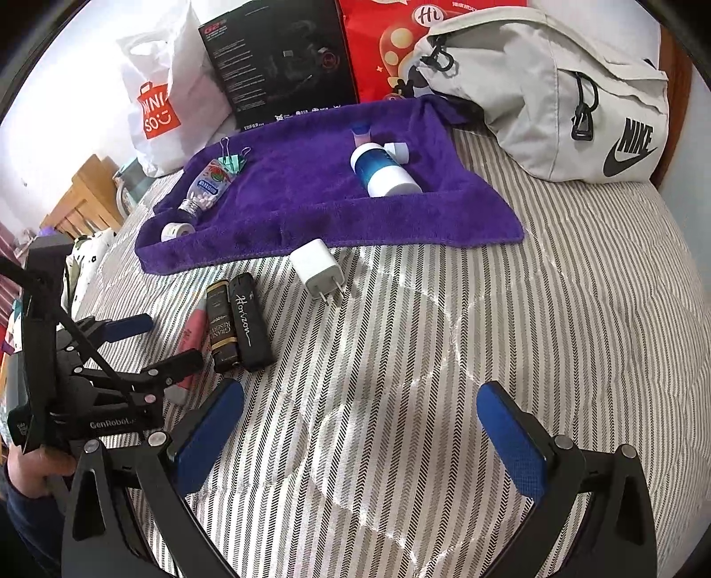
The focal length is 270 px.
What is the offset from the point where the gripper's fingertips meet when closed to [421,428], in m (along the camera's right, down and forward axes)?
(0.032, 0.032, 0.007)

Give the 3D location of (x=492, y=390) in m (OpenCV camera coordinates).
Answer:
(0.052, 0.035, 0.095)

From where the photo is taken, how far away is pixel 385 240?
7.71 inches

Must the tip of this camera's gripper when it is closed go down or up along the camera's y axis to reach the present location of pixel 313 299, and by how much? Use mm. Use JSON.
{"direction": "up", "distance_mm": 39}

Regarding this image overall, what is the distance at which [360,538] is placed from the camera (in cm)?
10.9

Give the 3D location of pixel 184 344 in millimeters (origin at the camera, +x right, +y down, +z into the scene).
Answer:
(-136, 32, 178)

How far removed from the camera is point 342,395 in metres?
0.153

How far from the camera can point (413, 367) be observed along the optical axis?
154 millimetres

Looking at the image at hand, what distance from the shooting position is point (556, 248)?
175 millimetres

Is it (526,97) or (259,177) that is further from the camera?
(259,177)

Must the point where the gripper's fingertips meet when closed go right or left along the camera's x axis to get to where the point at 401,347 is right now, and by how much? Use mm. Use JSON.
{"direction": "right", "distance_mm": 23}

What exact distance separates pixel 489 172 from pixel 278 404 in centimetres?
27.4

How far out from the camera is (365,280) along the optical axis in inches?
7.44

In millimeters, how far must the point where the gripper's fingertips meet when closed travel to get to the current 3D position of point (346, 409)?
33

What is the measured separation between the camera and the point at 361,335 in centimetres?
17.0

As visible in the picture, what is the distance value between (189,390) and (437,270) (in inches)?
8.03

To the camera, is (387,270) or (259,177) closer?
(387,270)

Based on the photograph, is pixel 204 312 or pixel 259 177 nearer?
pixel 204 312

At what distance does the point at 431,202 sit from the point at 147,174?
1.797ft

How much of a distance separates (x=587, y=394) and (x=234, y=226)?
0.279 meters

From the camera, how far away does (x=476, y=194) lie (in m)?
0.167

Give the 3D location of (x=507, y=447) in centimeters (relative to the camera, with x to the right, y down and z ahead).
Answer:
(5.1, 5.1, 7.6)

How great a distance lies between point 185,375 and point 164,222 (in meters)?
0.200

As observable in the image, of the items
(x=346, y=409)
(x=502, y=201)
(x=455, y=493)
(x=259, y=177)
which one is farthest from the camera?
(x=259, y=177)

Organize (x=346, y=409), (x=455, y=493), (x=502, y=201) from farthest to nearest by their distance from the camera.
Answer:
(x=502, y=201)
(x=346, y=409)
(x=455, y=493)

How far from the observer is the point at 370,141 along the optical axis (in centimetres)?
26.0

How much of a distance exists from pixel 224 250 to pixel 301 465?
176 millimetres
